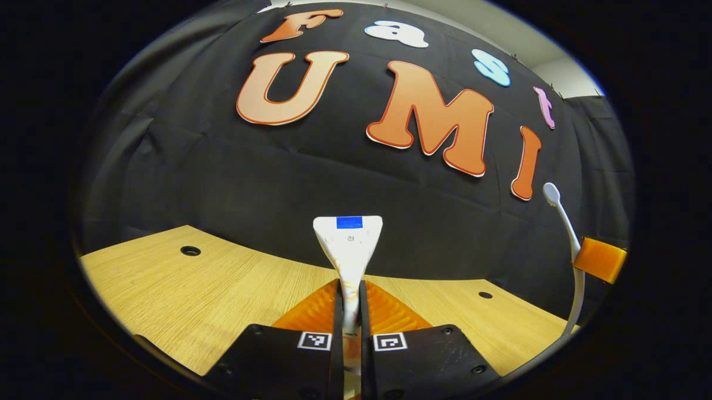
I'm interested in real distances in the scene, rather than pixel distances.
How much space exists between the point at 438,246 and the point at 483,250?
205 mm

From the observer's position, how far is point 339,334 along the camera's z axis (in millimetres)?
66

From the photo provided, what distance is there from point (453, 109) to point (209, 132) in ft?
2.509

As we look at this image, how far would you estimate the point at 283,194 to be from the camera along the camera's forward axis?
19.05 inches

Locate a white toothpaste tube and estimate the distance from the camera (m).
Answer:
(348,245), 0.131 m

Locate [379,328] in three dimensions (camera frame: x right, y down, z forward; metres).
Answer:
(0.012, 0.072, 0.072)

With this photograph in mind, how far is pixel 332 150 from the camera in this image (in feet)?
1.541

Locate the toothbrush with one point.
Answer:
[551, 194]

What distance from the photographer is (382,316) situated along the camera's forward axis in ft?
0.280

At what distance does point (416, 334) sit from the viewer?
0.198ft

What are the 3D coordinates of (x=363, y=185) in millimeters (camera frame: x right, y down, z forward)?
(19, -42, 490)

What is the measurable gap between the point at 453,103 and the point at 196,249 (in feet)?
2.888

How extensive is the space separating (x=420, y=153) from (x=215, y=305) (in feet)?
1.990

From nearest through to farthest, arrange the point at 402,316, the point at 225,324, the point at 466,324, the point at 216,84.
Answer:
1. the point at 402,316
2. the point at 225,324
3. the point at 466,324
4. the point at 216,84

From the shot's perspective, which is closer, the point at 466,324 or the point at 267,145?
the point at 466,324

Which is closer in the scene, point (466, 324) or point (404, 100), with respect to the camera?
point (466, 324)

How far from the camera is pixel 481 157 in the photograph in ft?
1.572

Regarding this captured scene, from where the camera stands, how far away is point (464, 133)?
46.5 centimetres

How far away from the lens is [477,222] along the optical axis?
1.692 ft

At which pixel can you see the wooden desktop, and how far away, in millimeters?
(206,298), 212 millimeters
